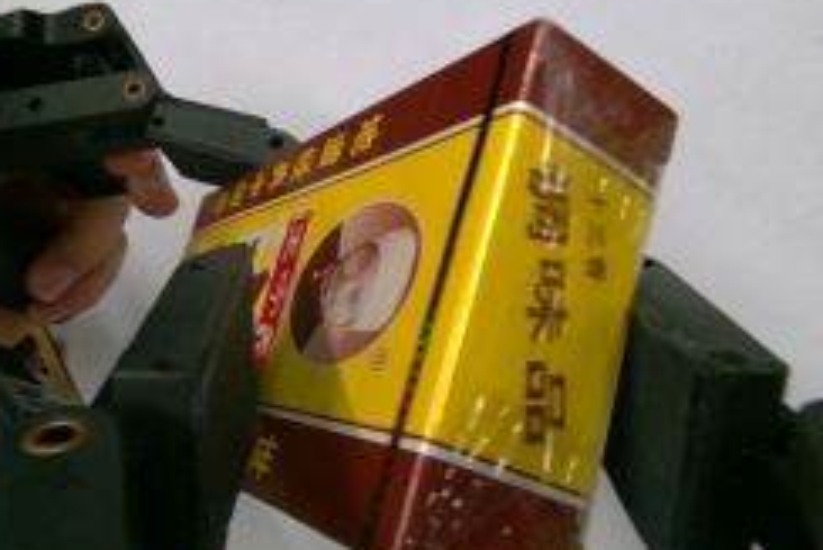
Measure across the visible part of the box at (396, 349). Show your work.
Real size ≈ 5.9 cm
Edges: (354, 548), (458, 63)
Size in pixels = √((458 - 354)² + (548 - 63)²) = 496 px
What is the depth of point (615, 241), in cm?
8.8
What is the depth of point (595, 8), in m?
0.317
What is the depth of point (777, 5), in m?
0.289
